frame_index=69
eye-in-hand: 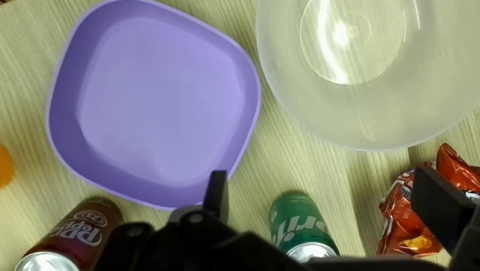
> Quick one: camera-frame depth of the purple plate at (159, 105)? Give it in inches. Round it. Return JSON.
{"estimate_in": 14}
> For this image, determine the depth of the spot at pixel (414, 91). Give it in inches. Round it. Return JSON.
{"estimate_in": 13}
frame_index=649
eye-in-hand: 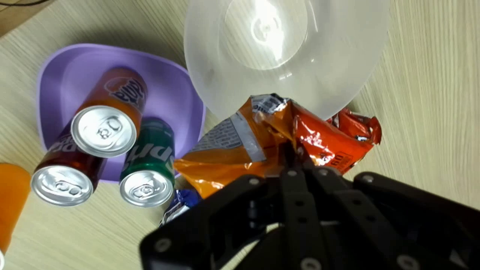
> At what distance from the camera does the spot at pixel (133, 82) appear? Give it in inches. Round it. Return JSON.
{"estimate_in": 12}
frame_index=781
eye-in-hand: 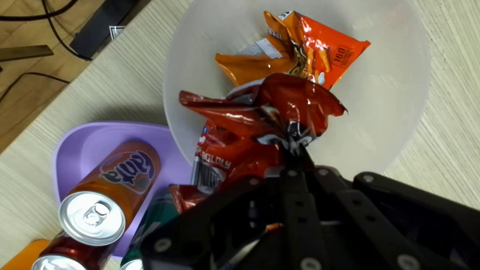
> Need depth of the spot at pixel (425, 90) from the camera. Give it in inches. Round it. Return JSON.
{"estimate_in": 8}
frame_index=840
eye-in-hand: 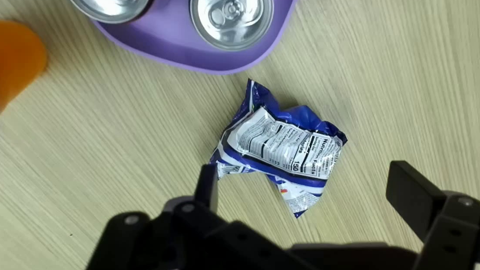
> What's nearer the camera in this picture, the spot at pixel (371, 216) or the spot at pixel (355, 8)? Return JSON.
{"estimate": "spot at pixel (355, 8)"}
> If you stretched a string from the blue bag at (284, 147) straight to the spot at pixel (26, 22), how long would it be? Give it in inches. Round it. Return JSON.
{"estimate_in": 10}
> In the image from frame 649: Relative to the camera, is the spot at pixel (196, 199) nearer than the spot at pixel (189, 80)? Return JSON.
{"estimate": false}
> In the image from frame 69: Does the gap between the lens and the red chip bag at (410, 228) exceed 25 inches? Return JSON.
{"estimate": false}
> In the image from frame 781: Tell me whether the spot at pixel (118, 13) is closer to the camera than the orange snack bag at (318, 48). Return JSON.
{"estimate": false}
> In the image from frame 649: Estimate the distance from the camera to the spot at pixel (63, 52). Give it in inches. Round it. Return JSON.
{"estimate_in": 12}
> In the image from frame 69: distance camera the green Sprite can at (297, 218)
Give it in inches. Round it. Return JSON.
{"estimate_in": 12}
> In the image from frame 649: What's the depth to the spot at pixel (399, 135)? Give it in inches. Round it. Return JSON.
{"estimate_in": 18}
